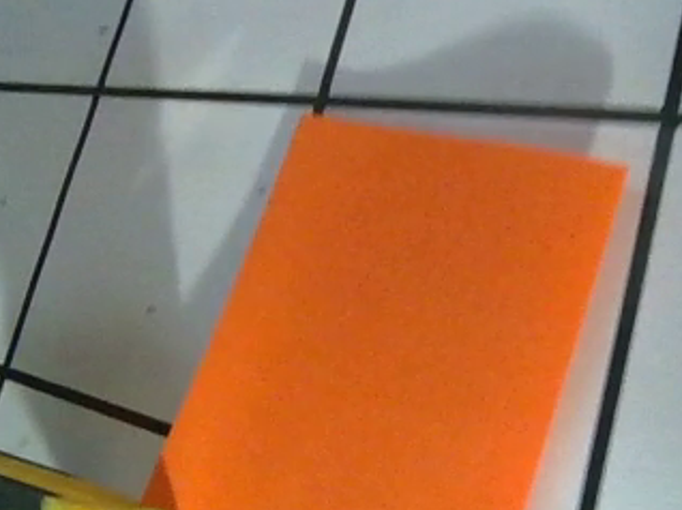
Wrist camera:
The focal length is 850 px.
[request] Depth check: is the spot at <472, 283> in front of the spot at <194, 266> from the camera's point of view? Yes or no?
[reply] Yes.
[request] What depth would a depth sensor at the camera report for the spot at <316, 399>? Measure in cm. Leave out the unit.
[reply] 21.5
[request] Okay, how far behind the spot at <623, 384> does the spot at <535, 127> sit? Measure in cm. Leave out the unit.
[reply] 2.8
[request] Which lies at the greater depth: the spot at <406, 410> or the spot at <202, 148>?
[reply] spot at <202, 148>
